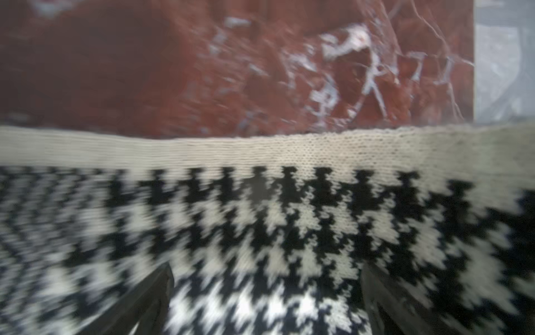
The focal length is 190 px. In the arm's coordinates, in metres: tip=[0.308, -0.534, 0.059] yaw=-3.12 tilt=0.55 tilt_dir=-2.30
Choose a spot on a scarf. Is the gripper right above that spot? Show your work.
Scarf: pixel (290, 232)
Going straight down, the gripper lands at: (243, 237)
Gap right in the picture ≈ 0.024 m
Gap up in the picture ≈ 0.008 m
Picture right, in the arm's axes = (cos(yaw), sin(yaw)) = (cos(-3.12), sin(-3.12)) = (-1.000, -0.022)
Picture up, in the arm's axes = (-sin(yaw), cos(yaw)) = (0.022, -1.000)
Move = gap right · picture right + gap up · picture up = 0.024 · (-1.000, -0.022) + 0.008 · (0.022, -1.000) = (-0.024, -0.009) m
New position = tip + move = (0.308, -0.534) + (-0.024, -0.009) = (0.284, -0.543) m
Length of the move = √((-0.024)² + (-0.009)²) = 0.026 m
Lined up (within 0.02 m)? 0.026 ≥ 0.02, so no
